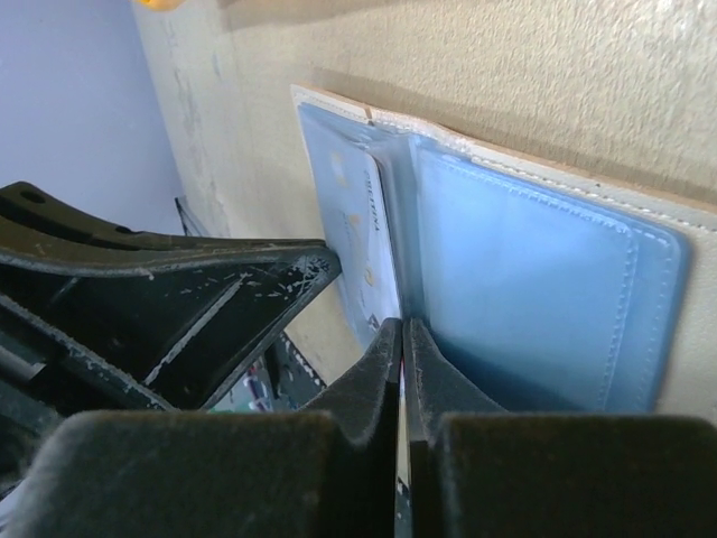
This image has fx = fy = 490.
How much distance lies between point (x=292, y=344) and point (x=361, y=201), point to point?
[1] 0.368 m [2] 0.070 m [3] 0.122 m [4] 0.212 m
4

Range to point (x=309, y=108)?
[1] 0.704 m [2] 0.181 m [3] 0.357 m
2

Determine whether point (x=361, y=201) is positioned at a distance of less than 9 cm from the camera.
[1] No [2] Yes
1

